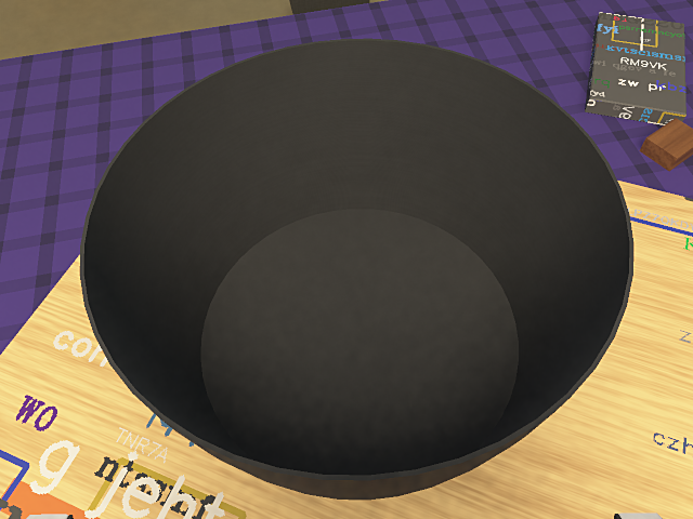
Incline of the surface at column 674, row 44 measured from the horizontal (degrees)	0
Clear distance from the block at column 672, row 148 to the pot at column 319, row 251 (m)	0.133
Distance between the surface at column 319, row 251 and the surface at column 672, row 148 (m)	0.223
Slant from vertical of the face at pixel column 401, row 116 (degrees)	9
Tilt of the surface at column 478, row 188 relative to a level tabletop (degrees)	79
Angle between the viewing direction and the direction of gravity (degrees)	34
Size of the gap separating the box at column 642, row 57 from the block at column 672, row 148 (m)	0.004
